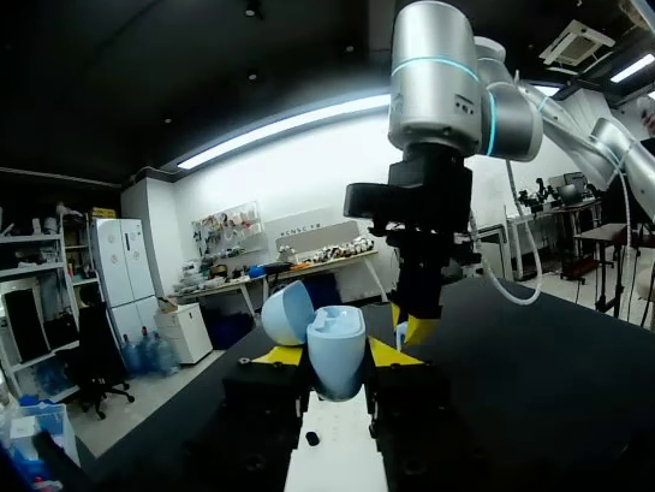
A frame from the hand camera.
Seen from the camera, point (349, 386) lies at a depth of 0.1 meters.
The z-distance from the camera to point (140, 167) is 3.0 meters.
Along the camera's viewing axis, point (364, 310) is 0.6 meters out.
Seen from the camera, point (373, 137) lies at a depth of 3.1 meters.
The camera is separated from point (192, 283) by 3.0 meters.
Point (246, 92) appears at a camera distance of 2.9 meters.
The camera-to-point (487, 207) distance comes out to 2.6 meters.
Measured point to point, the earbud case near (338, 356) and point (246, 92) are 3.7 meters apart.
